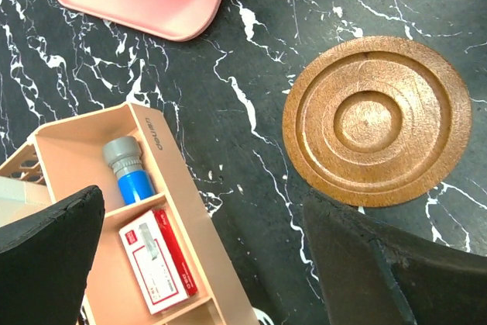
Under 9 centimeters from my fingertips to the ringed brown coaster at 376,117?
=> No
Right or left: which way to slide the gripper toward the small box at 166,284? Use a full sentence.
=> With the gripper as reference, the small box at 166,284 sits to the left.
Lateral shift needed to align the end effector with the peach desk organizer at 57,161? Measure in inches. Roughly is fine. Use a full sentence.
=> In the left-right direction, the peach desk organizer at 57,161 is displaced from the claw by 4 inches left.
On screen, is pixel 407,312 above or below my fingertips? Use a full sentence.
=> In the shot, pixel 407,312 is below the fingertips.
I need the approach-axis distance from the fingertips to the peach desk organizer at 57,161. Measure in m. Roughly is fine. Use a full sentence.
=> Only counting the approach direction, the peach desk organizer at 57,161 is forward of the fingertip plane by 0.08 meters.
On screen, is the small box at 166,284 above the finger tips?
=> No.
